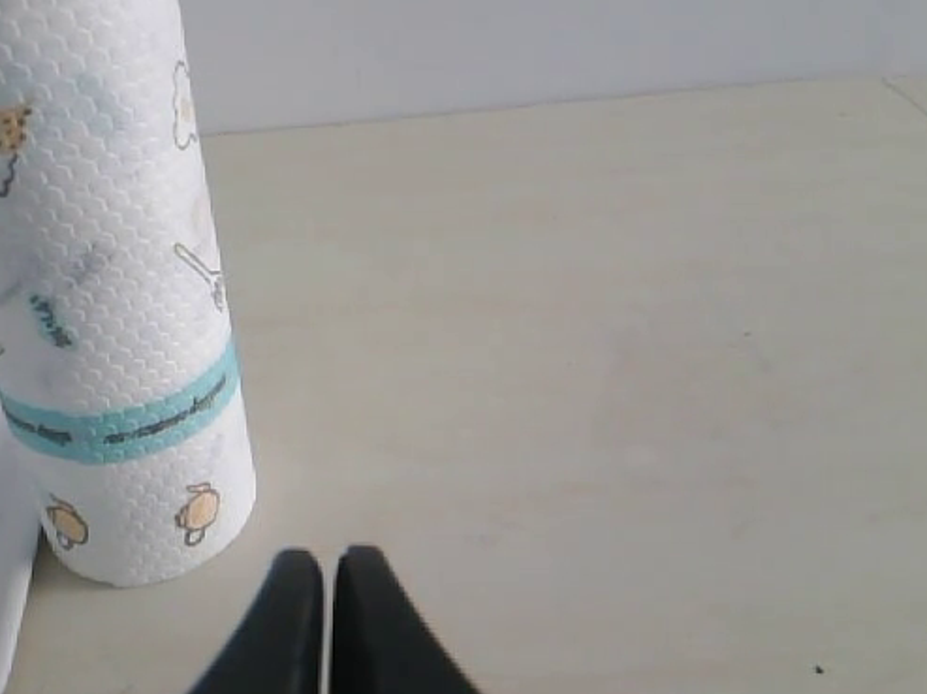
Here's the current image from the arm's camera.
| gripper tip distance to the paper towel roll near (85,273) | 170 millimeters |
